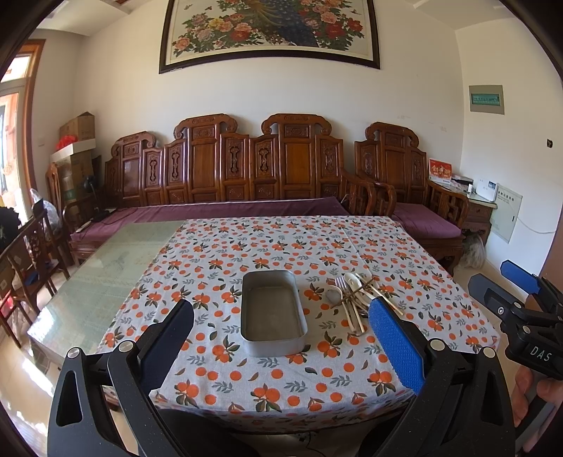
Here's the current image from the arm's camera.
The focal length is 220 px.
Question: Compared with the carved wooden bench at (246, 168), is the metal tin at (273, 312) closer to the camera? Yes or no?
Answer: yes

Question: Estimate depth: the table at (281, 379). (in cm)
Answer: Roughly 32.3 cm.

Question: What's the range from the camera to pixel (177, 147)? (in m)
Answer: 1.469 m, roughly.

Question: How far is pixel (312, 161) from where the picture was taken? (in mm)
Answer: It's 1525 mm away.

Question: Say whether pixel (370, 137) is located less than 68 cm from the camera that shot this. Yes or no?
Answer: no

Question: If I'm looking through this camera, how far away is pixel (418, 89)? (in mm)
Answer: Around 1292 mm.

